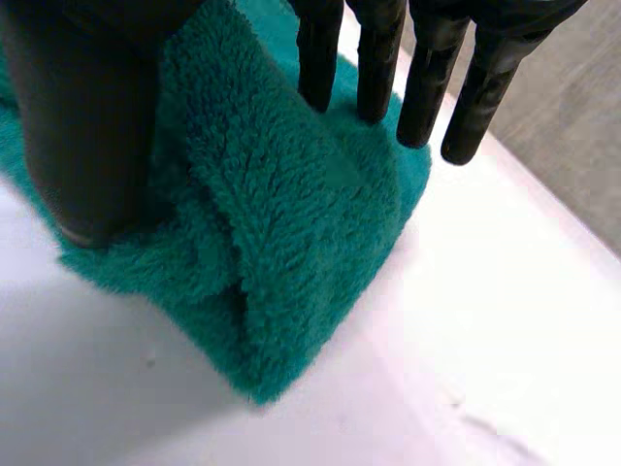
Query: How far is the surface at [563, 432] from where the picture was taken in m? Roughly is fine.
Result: Estimated at 0.17 m.
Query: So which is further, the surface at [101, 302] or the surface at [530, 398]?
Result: The more distant is the surface at [530, 398].
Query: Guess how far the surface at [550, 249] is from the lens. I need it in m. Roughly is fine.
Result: Estimated at 0.35 m.
